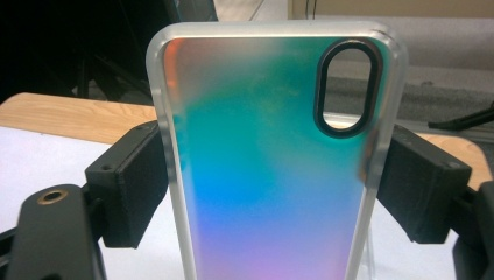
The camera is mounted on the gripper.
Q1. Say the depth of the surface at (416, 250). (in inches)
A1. Around 8.9 in.

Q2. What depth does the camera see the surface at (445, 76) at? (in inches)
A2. Around 51.6 in.

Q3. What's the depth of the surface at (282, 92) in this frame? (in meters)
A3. Around 0.075 m.

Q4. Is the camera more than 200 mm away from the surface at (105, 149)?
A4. Yes.

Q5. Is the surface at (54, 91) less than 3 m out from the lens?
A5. Yes.

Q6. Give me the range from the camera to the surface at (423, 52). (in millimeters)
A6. Around 1458 mm.

